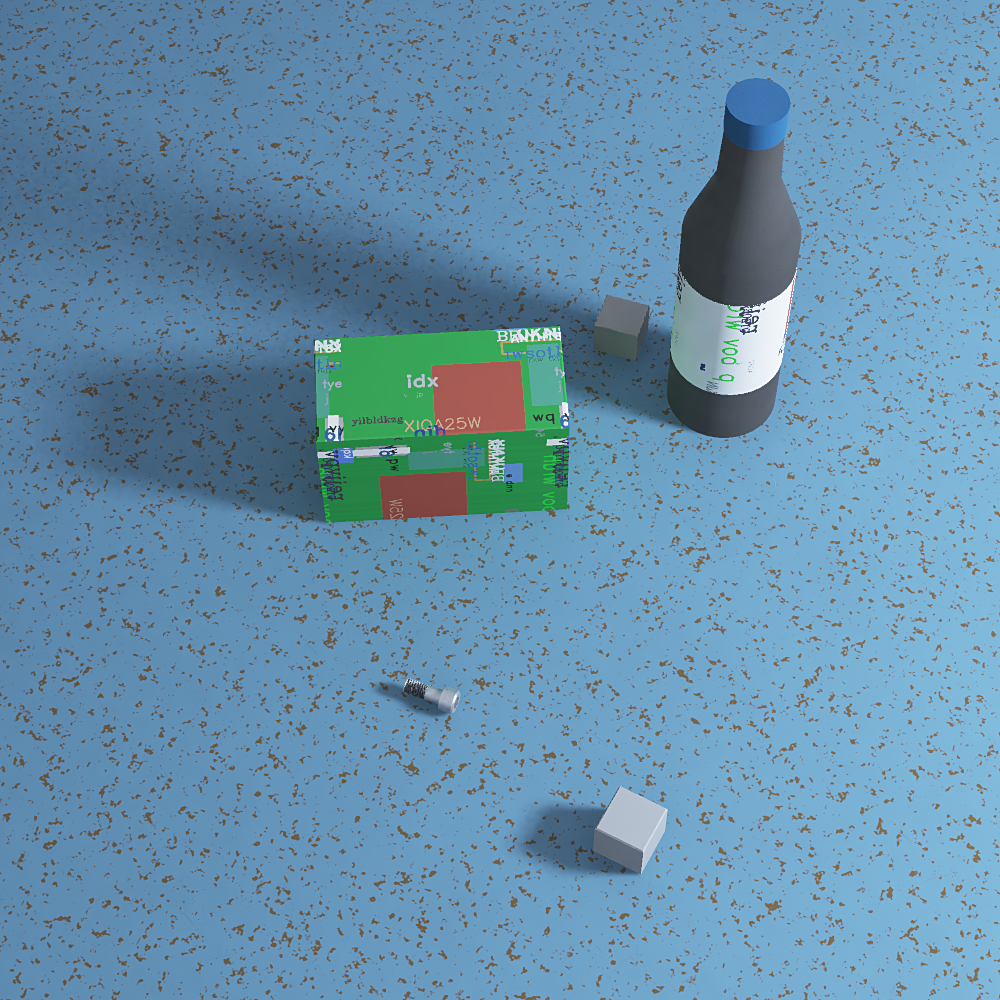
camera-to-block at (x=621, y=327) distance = 1252 millimeters
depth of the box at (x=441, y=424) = 1151 millimeters
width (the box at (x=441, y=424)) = 127 millimeters
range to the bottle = 1122 millimeters
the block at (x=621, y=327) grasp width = 28 millimeters
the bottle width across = 58 millimeters
